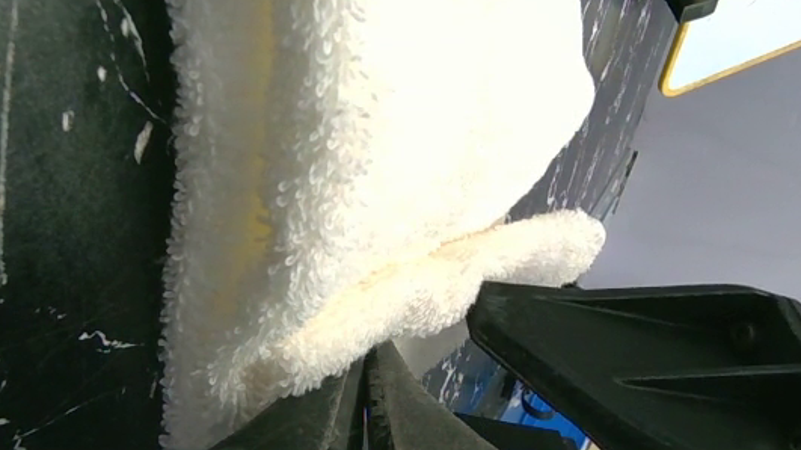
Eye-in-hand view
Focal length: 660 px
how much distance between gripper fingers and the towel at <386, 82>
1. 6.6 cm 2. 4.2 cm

1. 6.6 cm

